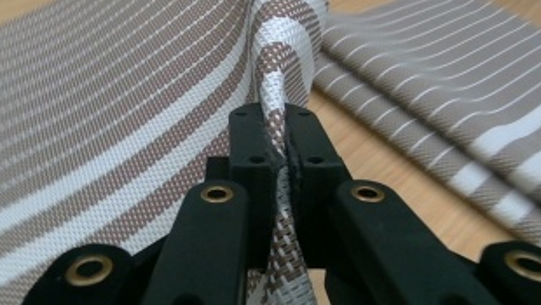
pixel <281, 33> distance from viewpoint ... 129 millimetres
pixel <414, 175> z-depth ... 216 millimetres
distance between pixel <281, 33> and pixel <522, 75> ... 259 millimetres
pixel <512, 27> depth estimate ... 364 millimetres
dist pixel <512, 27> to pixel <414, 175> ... 243 millimetres
